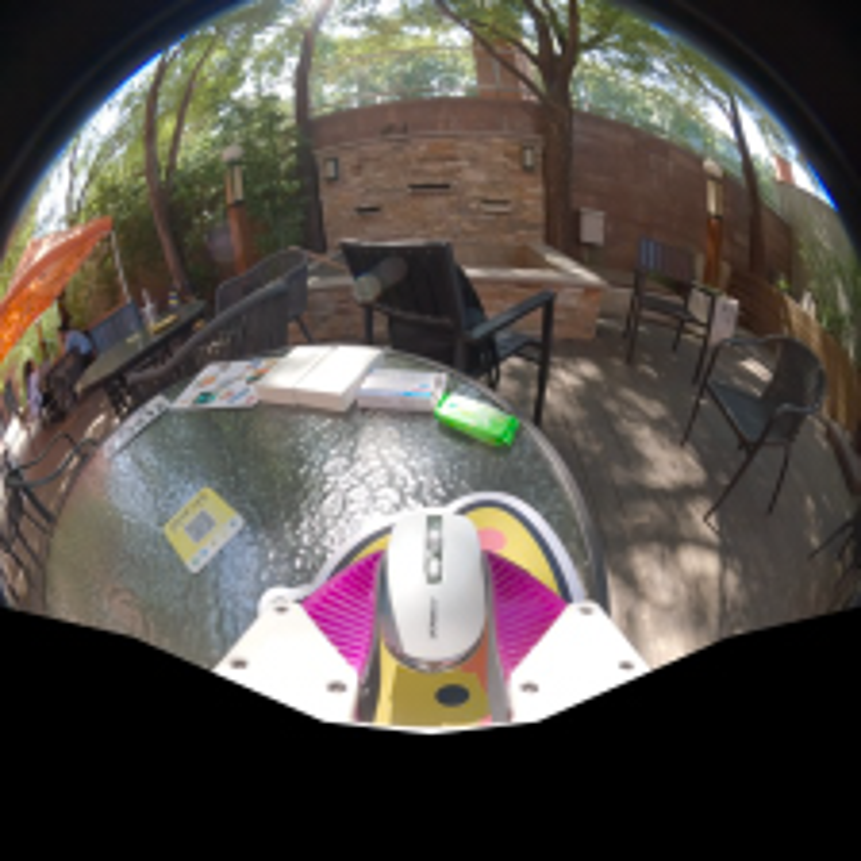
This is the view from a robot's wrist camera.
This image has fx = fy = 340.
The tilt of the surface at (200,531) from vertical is 90 degrees.
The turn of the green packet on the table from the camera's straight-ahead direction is 51 degrees.
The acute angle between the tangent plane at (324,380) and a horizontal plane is 3 degrees.
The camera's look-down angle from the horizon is 39 degrees.
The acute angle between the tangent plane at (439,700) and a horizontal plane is 1 degree.
